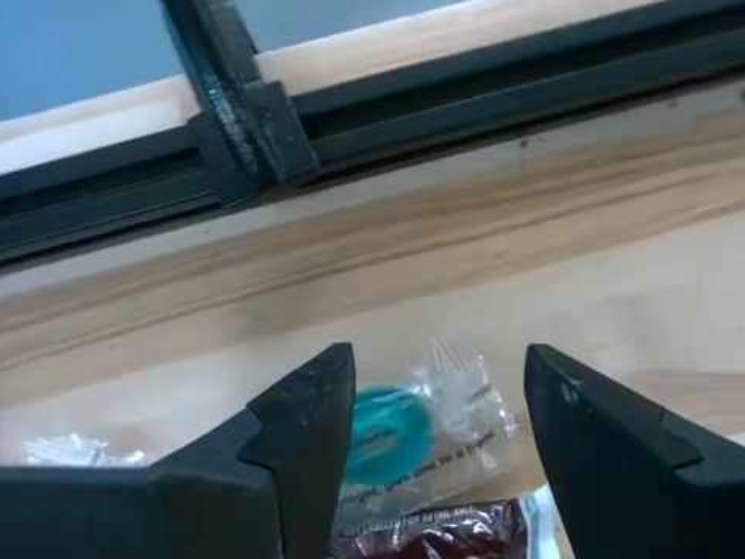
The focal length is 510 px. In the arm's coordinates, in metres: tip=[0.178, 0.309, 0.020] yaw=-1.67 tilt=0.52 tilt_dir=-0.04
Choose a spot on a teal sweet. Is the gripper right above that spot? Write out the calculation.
Teal sweet: pixel (397, 434)
Where the gripper would land: (441, 370)
Gap right in the picture: about -0.012 m
Gap up in the picture: about -0.016 m
Picture right, in the arm's axes = (cos(yaw), sin(yaw)) = (cos(-1.67), sin(-1.67)) = (-0.099, -0.995)
Picture up, in the arm's axes = (-sin(yaw), cos(yaw)) = (0.995, -0.099)
Move = gap right * picture right + gap up * picture up = -0.012 * (-0.099, -0.995) + (-0.016) * (0.995, -0.099) = (-0.015, 0.014) m
Target = tip + move = (0.178, 0.309) + (-0.015, 0.014) = (0.163, 0.323) m
Distance to move = sqrt((-0.015)^2 + 0.014^2) = 0.021 m
Lined up (within 0.02 m)? 0.021 >= 0.02, so no
